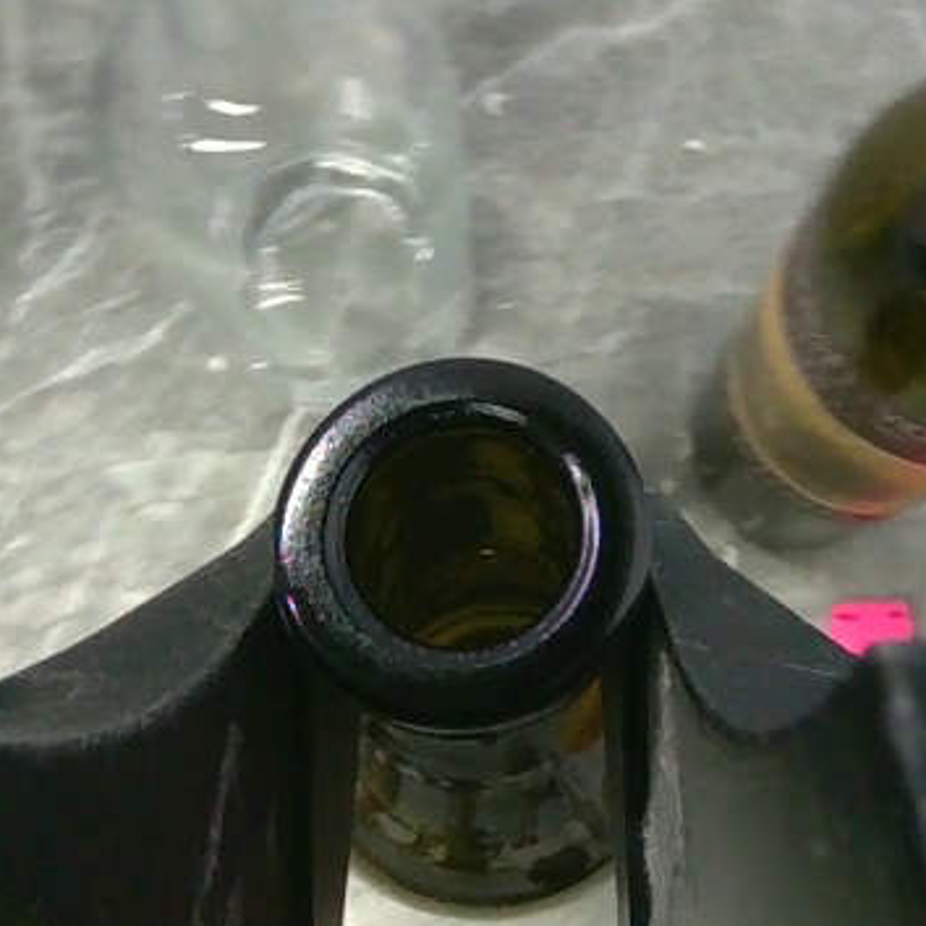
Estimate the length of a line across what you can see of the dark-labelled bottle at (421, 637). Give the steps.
Real span ≈ 2.7 cm
Endpoints: (309, 646), (627, 622)
Apparent span = sqrt((627 - 309)^2 + (646 - 622)^2) = 319 px
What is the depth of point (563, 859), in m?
0.16
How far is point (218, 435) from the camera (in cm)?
38.9
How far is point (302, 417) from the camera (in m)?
0.39
